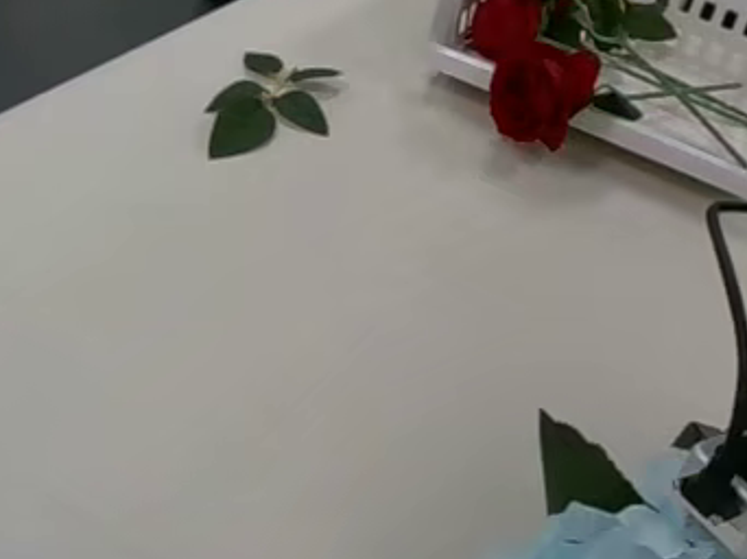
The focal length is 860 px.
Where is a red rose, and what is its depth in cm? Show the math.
Location: (542, 90)
Edge pixels: (529, 141), (553, 46)
Span in the image = √((553 - 529)² + (141 - 46)²) = 98 px
Real span ≈ 8.1 cm
Depth = focal length × real span / span in the image = 860 × 8.1 / 98 = 71.1 cm
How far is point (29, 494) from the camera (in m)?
0.392
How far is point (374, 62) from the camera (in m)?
0.798
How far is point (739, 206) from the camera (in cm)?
67.0
